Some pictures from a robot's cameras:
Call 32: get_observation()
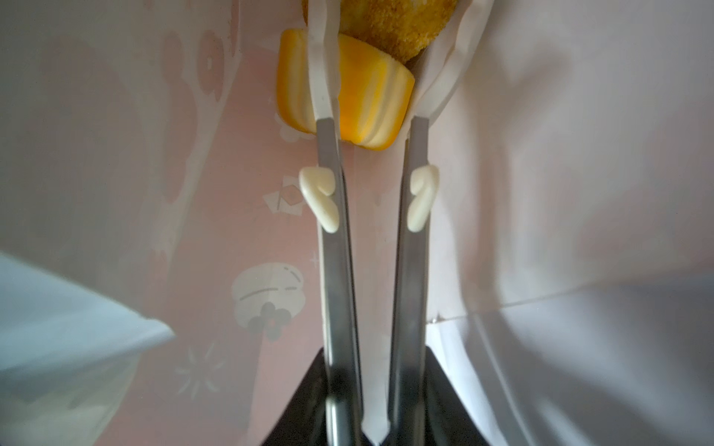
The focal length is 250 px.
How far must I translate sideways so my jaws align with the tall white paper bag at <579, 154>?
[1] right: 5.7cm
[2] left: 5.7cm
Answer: 1
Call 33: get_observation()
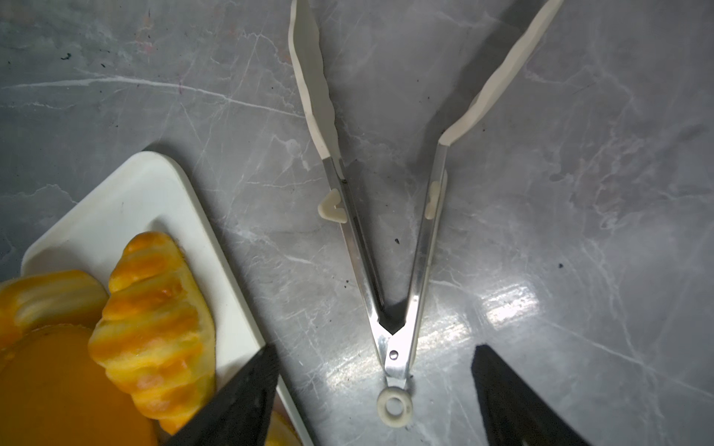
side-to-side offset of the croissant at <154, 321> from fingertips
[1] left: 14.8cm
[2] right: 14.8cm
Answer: 1
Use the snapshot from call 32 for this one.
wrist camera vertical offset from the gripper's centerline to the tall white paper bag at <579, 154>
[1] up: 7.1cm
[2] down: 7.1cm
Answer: 1
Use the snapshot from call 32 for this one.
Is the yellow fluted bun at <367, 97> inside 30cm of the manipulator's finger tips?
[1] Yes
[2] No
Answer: 1
